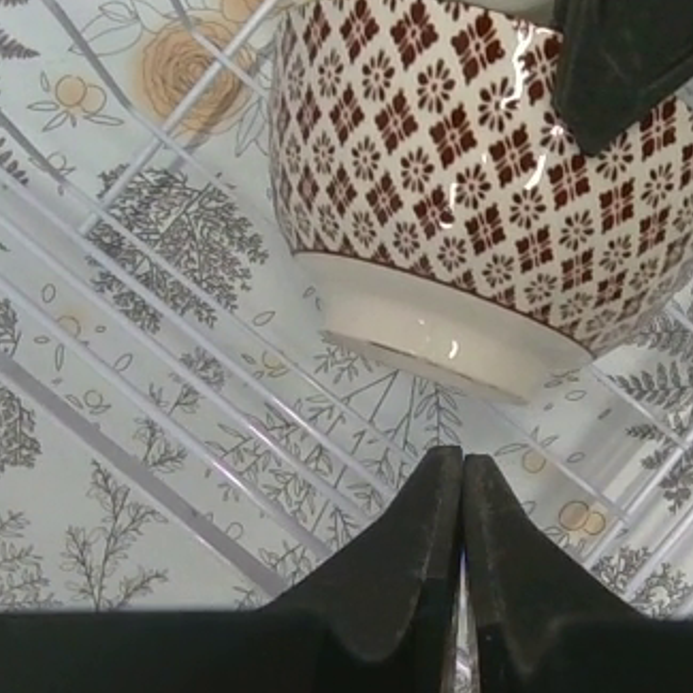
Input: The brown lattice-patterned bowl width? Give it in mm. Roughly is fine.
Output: 95
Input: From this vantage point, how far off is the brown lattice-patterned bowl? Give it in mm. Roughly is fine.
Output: 159
